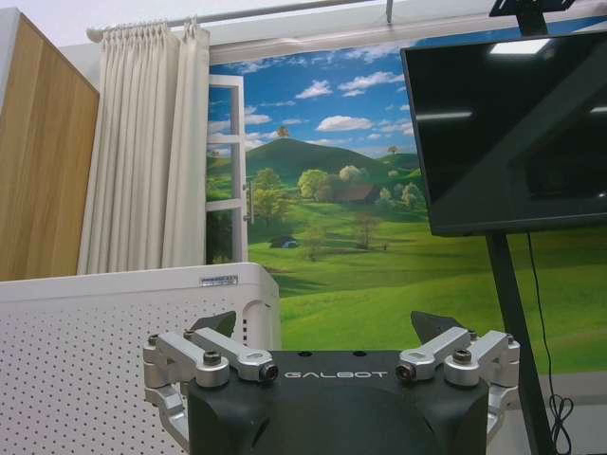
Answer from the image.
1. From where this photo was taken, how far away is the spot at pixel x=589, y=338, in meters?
1.06
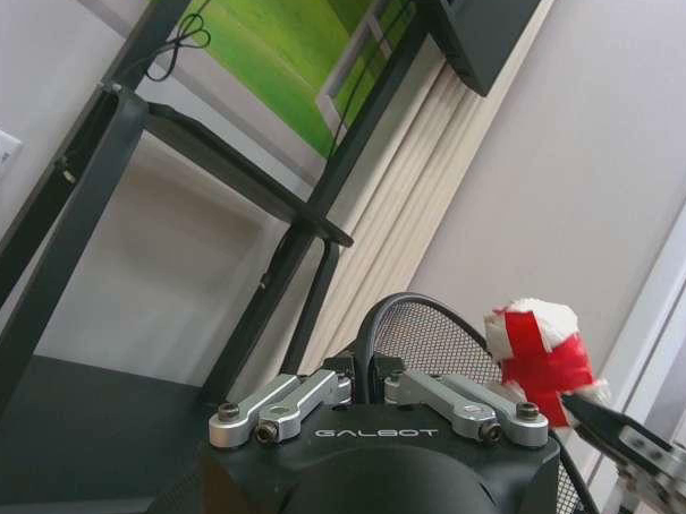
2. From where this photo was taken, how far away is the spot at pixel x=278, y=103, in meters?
1.07
